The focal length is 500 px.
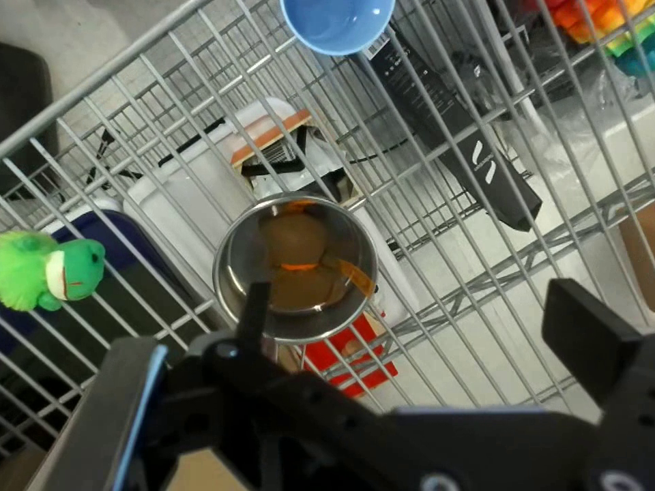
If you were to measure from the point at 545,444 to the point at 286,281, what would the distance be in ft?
0.756

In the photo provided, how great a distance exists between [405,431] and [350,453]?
13 millimetres

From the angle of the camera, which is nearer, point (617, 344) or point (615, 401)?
point (615, 401)

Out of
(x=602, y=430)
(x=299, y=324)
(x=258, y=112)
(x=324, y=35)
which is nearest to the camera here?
(x=602, y=430)

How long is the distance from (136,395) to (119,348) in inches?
0.65

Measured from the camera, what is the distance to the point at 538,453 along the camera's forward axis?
86mm

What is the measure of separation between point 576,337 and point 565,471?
0.069m

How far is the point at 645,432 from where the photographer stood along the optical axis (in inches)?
3.28

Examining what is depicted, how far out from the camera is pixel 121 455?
80 mm

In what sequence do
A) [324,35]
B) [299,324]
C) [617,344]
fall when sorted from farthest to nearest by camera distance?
[299,324]
[324,35]
[617,344]

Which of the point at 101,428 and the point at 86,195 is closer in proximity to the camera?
the point at 101,428

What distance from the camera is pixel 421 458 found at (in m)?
0.073

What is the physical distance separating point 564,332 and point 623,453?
0.257ft

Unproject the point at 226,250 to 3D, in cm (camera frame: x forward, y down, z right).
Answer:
(29.5, 0.3, -6.0)

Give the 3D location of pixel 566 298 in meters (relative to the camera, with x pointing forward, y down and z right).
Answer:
(0.149, 0.016, 0.071)

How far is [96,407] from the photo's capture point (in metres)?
0.091

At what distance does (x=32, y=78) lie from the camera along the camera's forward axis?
2.882ft

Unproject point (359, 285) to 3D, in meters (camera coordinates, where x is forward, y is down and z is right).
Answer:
(0.303, 0.024, 0.019)

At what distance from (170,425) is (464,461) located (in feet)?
0.212

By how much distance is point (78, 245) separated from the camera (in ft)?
0.955

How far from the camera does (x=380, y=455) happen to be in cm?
7.3

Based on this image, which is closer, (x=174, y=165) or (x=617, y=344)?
(x=617, y=344)

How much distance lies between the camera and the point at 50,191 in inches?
37.73
